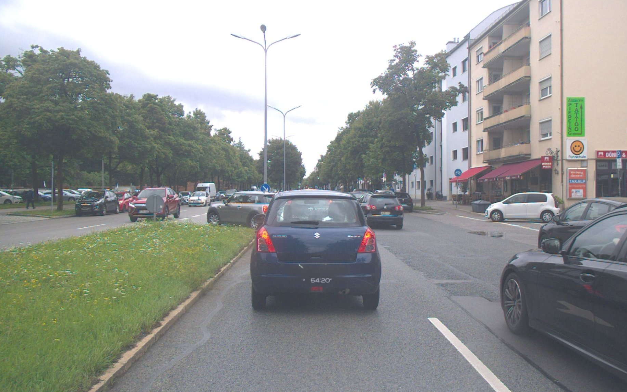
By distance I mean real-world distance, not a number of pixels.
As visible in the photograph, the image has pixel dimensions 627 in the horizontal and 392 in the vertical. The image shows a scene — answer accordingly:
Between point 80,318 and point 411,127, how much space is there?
36.7 metres

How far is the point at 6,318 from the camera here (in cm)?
560

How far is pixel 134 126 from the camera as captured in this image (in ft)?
154

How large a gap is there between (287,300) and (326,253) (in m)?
0.76

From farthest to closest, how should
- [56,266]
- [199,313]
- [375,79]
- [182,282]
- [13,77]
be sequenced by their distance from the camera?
[13,77], [375,79], [56,266], [182,282], [199,313]

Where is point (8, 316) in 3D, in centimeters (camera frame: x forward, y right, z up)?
(568, -310, -116)

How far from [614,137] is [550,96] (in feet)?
15.7

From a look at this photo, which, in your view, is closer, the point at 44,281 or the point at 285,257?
the point at 285,257

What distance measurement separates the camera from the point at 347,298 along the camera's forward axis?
7733mm

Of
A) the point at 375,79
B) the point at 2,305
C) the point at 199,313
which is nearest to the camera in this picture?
the point at 2,305

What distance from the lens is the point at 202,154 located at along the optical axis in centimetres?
7903

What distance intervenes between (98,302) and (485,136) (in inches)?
1900

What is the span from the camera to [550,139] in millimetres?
37392

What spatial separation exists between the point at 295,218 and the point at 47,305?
9.86ft

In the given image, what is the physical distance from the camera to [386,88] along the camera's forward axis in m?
40.0

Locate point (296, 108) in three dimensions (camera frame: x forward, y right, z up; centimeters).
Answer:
(6307, -191, 951)

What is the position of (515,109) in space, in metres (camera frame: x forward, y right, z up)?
(42.14, 15.45, 6.33)

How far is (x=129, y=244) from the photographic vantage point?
42.2 ft

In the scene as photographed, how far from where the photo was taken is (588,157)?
3533 cm

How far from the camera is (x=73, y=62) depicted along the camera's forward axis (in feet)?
123

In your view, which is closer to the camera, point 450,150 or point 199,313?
point 199,313

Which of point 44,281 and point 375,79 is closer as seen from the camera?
point 44,281

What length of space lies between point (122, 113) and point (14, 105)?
720 centimetres
